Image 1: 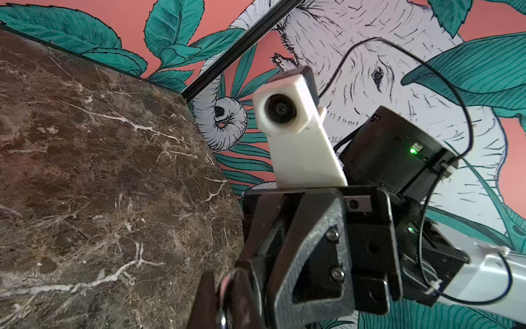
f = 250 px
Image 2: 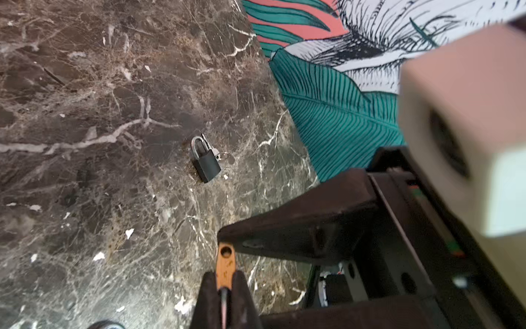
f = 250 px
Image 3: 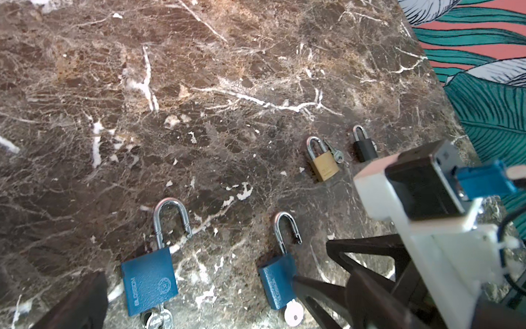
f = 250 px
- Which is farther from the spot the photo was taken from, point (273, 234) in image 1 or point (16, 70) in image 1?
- Point (16, 70) in image 1
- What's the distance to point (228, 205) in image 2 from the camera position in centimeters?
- ~32.1 centimeters
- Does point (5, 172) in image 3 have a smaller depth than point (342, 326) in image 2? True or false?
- False
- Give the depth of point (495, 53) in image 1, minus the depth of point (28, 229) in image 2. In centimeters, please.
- 48.2 centimeters
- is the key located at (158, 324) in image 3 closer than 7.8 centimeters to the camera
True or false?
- False
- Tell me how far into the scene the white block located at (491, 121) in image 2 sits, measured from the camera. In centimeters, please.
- ~5.0 centimeters
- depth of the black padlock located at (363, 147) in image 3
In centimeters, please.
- ~37.3 centimeters
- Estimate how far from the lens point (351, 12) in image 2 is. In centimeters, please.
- ~55.3 centimeters
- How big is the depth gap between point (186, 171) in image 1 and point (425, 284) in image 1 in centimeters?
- ~30.6 centimeters
